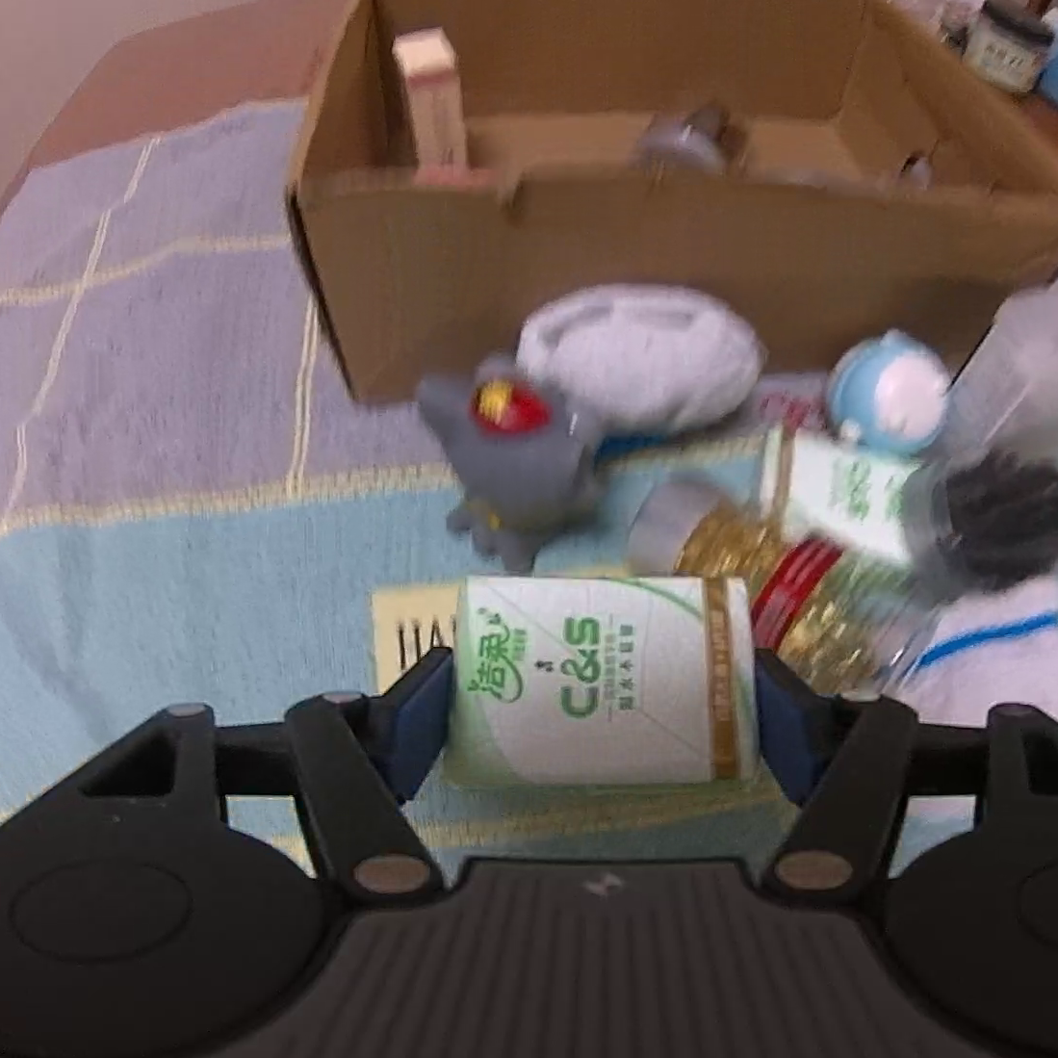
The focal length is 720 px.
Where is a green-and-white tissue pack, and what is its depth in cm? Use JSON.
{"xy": [603, 679], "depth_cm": 13.1}
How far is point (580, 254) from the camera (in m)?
0.21
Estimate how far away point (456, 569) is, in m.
0.24
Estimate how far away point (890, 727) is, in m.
0.09
